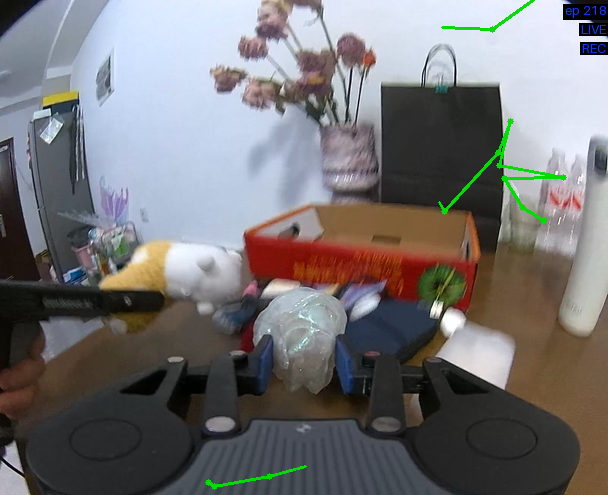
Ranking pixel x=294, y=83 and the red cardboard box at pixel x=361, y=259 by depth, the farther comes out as pixel x=294, y=83.
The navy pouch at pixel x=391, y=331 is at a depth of 23.8 cm.
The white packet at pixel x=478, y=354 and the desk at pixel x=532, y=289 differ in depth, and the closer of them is the white packet.
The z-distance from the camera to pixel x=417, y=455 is 4.5 cm.
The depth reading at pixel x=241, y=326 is 30.8 cm.
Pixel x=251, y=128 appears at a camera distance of 79.2 cm.
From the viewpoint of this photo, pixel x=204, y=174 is 98.6 cm away.
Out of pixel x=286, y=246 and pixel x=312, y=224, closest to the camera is pixel x=286, y=246.
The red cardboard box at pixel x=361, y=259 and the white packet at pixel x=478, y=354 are 18.3 cm apart.
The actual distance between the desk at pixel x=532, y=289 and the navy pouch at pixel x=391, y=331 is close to 27.9 cm.
